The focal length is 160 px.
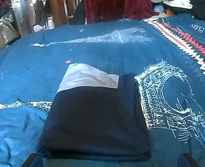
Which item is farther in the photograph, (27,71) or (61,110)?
(27,71)

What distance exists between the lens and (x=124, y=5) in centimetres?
145.8

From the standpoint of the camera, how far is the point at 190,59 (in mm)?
592

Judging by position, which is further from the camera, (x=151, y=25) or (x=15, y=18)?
(x=15, y=18)

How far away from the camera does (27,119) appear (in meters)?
0.44

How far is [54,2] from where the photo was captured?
1986 mm

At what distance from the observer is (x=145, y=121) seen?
37.4 centimetres

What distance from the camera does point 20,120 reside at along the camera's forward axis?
43.2cm

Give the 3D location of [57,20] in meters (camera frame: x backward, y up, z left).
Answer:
(-2.132, 0.953, 0.654)

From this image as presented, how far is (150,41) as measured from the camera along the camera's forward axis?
80.1 cm

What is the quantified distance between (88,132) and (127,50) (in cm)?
50.7

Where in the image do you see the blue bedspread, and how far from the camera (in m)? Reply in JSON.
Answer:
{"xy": [187, 72], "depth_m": 0.526}

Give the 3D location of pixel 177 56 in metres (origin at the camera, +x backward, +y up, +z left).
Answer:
(-0.629, 0.128, -0.323)

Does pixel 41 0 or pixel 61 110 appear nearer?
pixel 61 110

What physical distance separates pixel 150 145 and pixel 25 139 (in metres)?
0.32

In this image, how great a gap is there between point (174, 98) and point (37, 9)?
4.92 meters

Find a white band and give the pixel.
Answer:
(90, 77)

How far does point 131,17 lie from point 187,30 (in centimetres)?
61.7

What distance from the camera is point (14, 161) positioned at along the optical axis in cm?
31.9
